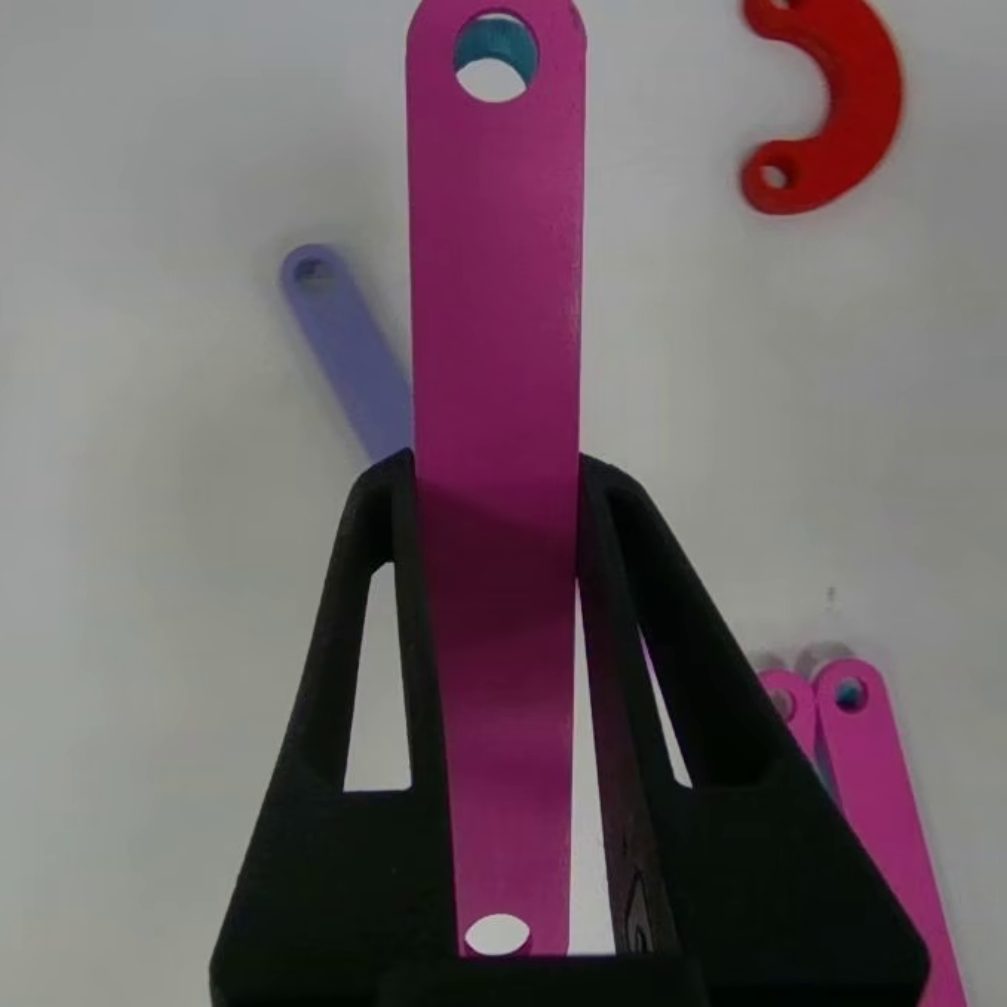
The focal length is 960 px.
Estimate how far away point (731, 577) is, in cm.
25.7
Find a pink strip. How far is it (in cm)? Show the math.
Location: (497, 445)
Endpoints: (416, 475), (579, 477)
Apparent size = sqrt((579 - 416)^2 + (477 - 475)^2) = 163 px
True size: about 2.0 cm
Distance = focal length * true size / apparent size = 960 * 2.0 / 163 = 11.8 cm
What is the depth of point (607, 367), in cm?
25.7
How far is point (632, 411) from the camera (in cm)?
25.7
